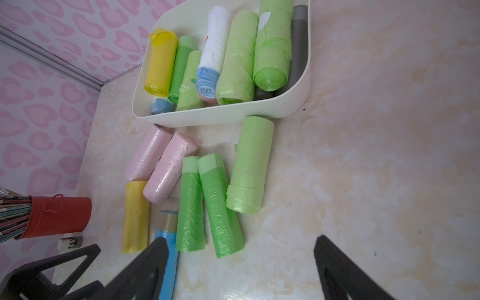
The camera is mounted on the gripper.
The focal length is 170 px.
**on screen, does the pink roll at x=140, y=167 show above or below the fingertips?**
above

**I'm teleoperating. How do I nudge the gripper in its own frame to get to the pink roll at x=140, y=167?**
0.212 m to the left; 0.103 m down; 0.245 m forward

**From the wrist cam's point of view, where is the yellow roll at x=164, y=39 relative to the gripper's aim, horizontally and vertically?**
0.165 m to the left; 0.128 m up

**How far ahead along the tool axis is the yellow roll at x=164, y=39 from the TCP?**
0.365 m

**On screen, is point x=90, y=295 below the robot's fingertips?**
yes

